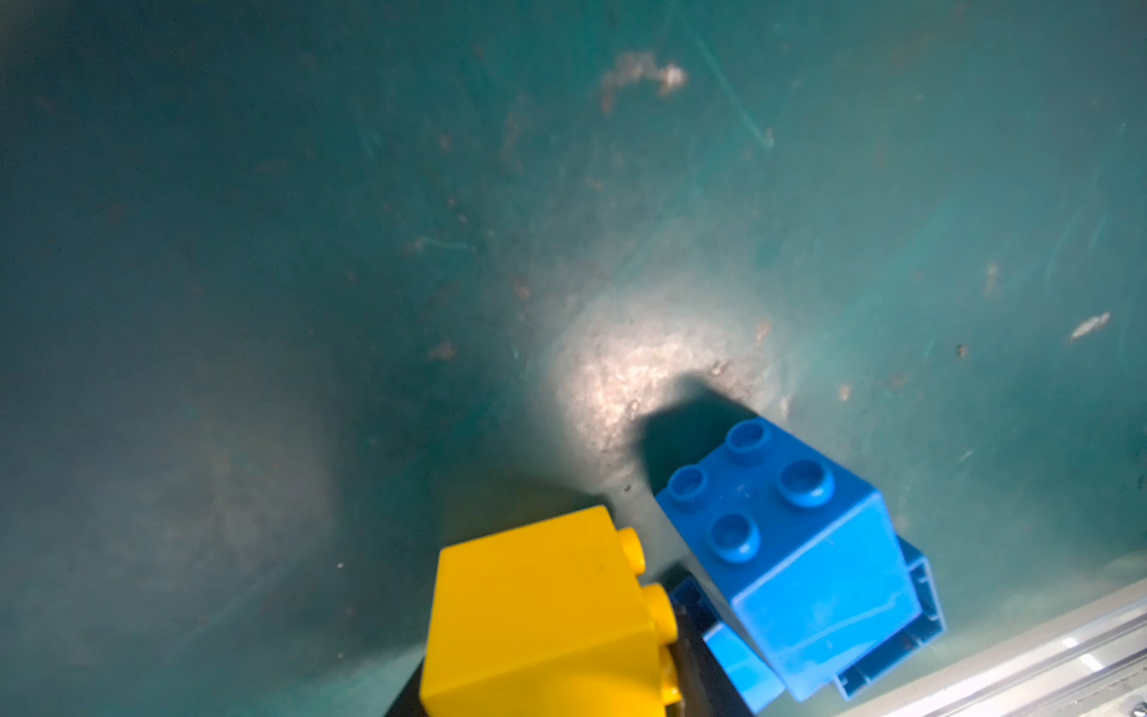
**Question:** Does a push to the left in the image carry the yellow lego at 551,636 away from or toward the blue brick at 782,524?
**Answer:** Away from

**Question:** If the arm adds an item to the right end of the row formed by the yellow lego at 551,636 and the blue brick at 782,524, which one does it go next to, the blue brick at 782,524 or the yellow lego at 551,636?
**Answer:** The blue brick

